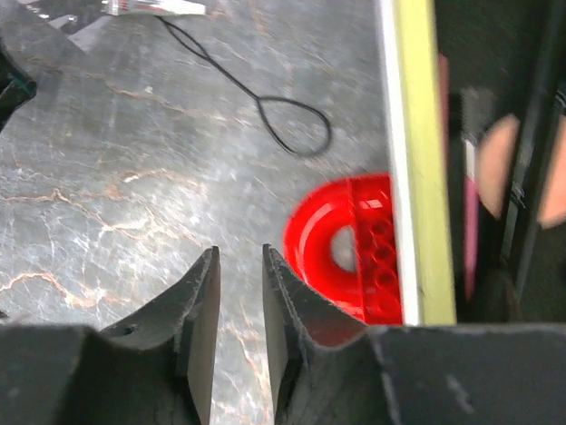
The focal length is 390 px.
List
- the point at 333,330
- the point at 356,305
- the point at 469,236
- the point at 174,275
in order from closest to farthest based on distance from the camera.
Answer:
the point at 333,330, the point at 469,236, the point at 356,305, the point at 174,275

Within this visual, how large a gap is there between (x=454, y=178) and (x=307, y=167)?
88 mm

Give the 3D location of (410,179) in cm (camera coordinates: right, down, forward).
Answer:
(5.7, -1.5, 18.3)

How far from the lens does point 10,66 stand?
0.722 feet

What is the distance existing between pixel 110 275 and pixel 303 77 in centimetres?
19.8

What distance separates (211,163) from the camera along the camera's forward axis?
268 mm

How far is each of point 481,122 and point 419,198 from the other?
7.9 cm

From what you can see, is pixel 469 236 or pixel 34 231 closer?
pixel 469 236

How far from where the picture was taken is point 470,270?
9.19 inches

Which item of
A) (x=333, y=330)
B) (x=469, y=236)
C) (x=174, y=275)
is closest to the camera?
(x=333, y=330)

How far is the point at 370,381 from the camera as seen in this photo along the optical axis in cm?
3.2

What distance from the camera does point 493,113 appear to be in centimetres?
22.7

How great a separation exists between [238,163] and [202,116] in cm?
4.1

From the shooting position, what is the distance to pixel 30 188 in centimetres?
28.1

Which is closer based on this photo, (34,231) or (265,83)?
(265,83)

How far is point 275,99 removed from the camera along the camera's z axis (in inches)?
10.24

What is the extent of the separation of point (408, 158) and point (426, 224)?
0.031 meters

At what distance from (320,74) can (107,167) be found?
0.534 feet

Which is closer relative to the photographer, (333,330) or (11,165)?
(333,330)

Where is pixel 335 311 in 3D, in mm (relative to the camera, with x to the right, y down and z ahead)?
(11, 22, 87)

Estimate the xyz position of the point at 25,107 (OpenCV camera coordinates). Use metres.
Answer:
(-0.192, -0.079, 0.274)

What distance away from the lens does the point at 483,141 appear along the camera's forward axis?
0.744 feet

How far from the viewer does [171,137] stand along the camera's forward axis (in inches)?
10.55
